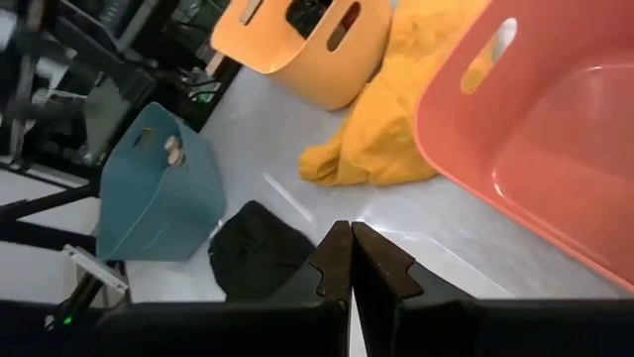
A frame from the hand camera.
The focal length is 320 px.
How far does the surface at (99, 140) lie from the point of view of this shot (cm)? Around 101.2cm.
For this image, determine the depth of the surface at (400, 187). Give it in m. Around 0.340m.
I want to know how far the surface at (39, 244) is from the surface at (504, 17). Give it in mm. Around 816mm.
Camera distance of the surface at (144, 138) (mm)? Around 635mm.
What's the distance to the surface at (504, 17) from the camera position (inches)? Around 8.6in.
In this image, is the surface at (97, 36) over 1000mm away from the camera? No.
